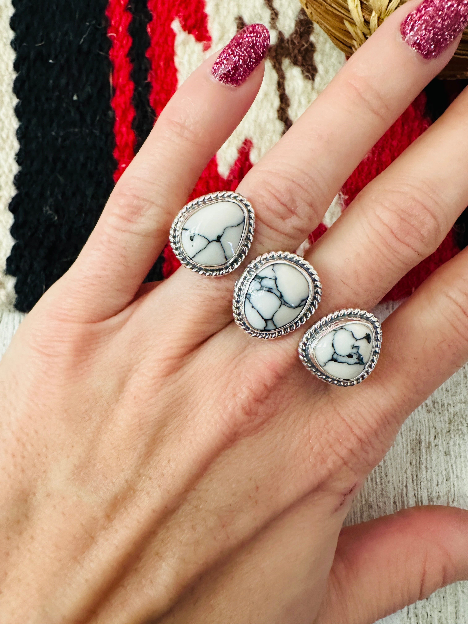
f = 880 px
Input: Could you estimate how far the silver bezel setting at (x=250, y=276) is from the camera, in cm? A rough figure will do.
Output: ~18 centimetres
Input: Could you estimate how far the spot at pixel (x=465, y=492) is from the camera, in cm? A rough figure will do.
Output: ~22 centimetres
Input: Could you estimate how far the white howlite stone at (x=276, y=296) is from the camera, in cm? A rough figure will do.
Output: ~18 centimetres
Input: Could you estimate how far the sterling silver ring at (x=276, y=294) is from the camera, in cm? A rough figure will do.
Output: ~18 centimetres
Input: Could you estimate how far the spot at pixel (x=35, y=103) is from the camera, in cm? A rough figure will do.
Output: ~23 centimetres
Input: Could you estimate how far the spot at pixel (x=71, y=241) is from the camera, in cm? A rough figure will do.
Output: ~23 centimetres
